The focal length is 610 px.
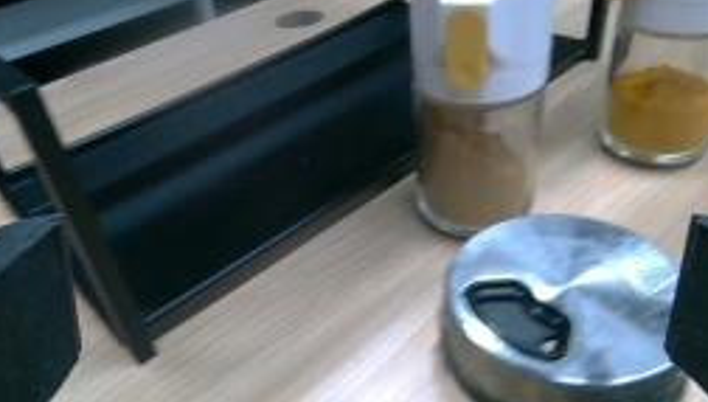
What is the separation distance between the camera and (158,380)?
17.9cm

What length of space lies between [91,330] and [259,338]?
0.195 feet

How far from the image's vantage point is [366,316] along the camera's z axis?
7.66 inches

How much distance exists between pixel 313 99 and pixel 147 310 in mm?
161

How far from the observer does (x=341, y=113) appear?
302mm

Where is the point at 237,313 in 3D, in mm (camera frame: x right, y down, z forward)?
(-39, 37, 200)

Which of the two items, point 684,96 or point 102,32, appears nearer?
point 684,96

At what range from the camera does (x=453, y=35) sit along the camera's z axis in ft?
0.609

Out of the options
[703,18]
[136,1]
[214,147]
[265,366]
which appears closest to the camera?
[265,366]

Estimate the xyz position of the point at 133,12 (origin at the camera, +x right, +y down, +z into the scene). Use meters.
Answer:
(-0.752, -0.641, 2.025)

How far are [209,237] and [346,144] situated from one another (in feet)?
0.268

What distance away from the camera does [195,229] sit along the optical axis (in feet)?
0.750

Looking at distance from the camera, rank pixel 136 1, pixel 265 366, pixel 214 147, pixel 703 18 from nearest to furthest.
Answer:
1. pixel 265 366
2. pixel 703 18
3. pixel 214 147
4. pixel 136 1

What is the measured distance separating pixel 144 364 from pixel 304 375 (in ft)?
0.168

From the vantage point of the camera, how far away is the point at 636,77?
0.804 feet

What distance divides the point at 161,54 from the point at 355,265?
0.327 metres

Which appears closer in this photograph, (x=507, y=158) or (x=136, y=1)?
(x=507, y=158)

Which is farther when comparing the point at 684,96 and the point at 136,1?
the point at 136,1

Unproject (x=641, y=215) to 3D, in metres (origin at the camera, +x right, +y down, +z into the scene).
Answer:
(0.105, 0.005, 0.232)

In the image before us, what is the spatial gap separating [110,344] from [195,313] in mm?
29

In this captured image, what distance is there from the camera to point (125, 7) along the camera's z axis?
2.004 metres

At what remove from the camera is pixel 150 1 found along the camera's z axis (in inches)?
80.81

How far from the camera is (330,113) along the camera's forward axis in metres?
0.303
